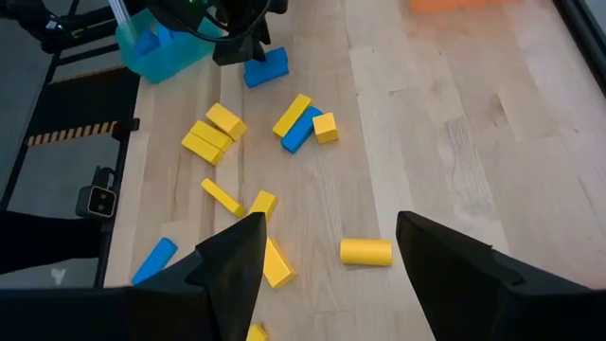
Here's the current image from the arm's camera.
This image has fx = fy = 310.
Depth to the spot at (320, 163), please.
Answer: 0.445 m
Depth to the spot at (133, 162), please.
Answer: 0.536 m
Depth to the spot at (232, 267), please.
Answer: 0.071 m
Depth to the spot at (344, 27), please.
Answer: 0.531 m
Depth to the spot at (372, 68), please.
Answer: 0.484 m
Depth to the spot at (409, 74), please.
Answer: 0.463 m
